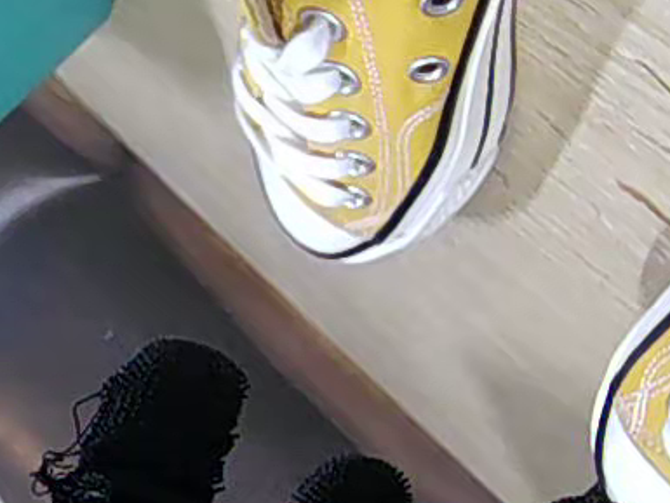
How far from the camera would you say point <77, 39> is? 45.5 cm
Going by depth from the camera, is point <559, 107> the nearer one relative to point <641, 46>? no
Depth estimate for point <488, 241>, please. 34.7 cm
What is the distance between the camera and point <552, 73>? 25.8 cm
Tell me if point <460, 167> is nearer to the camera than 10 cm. no
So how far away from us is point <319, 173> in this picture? 27.5 cm
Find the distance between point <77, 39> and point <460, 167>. 25.4 cm
